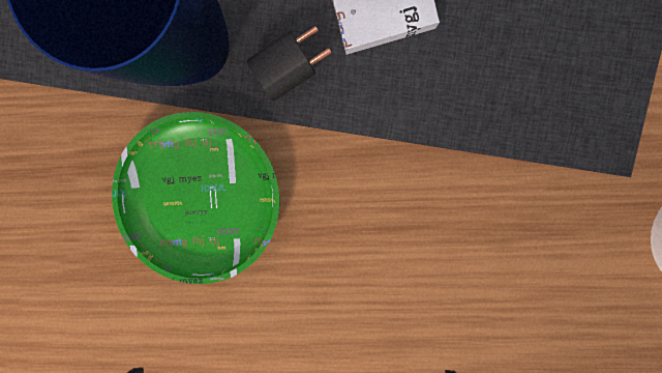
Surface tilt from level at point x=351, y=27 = 0°
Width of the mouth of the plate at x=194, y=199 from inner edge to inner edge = 12.8 centimeters
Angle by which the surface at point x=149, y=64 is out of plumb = 2°
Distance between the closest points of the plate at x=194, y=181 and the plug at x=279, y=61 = 3.1 centimeters
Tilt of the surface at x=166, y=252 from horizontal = 28°
